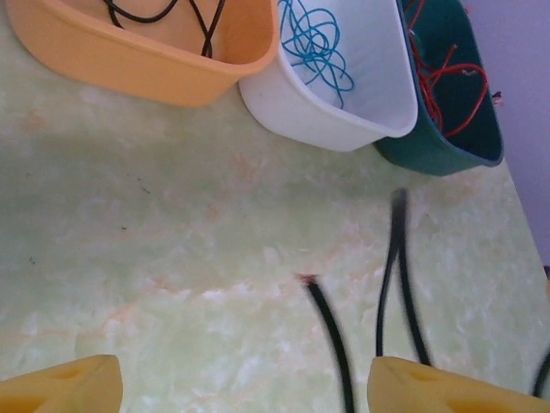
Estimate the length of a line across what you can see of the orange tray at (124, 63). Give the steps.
Real span ≈ 14.5 cm
Edge pixels: (30, 53), (275, 53)
Apparent span = 275 - 30 = 245 px
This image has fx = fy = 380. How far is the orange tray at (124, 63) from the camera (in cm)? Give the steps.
Distance = focal length · real span / apparent span = 380 · 14.5 / 245 = 22.5 cm
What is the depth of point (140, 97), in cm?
25.0
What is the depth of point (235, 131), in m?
0.300
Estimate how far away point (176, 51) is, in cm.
20.0
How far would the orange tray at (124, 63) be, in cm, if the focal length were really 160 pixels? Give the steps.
Distance = focal length · real span / apparent span = 160 · 14.5 / 245 = 9.5 cm
